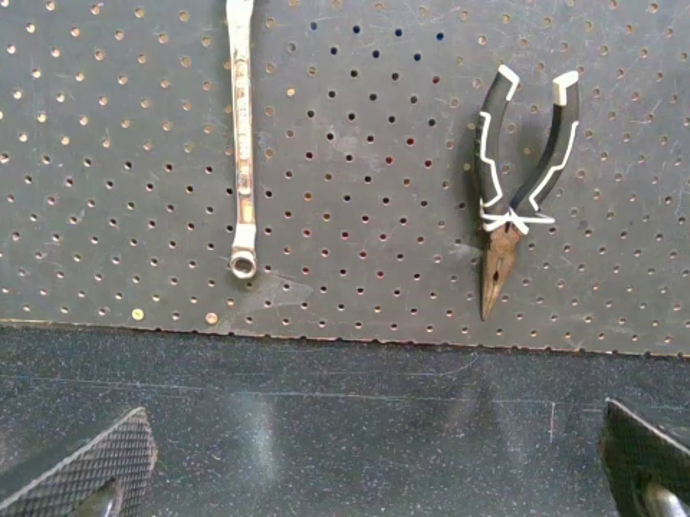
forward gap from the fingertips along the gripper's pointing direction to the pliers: 20.4 centimetres
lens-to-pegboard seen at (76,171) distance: 29.8 centimetres
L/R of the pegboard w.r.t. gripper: left
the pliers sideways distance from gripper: right 7.4 centimetres
